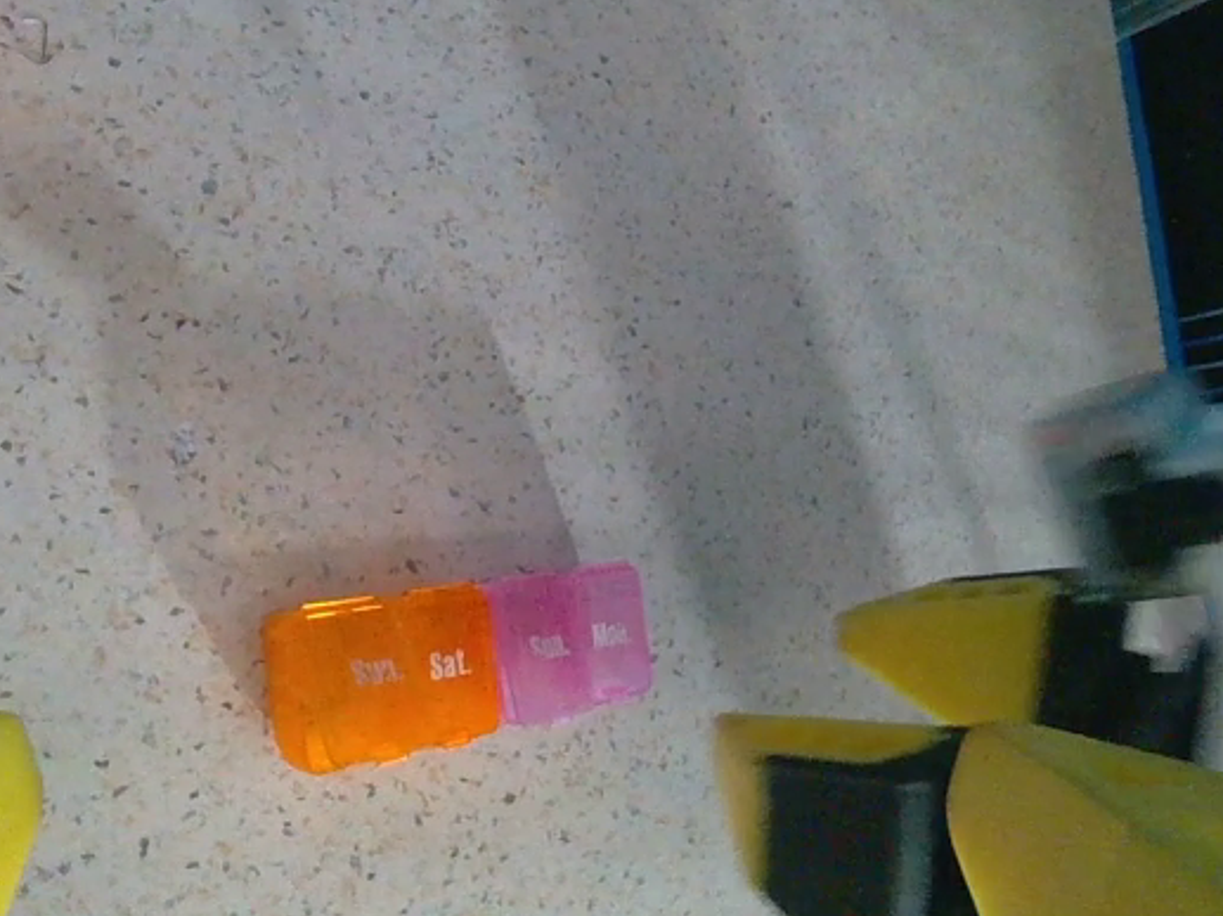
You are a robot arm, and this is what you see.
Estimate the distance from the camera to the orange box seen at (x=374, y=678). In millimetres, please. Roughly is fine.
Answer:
225 mm
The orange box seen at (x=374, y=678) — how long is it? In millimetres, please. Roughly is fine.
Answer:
60 mm
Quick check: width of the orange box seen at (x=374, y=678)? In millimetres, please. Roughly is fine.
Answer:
40 mm
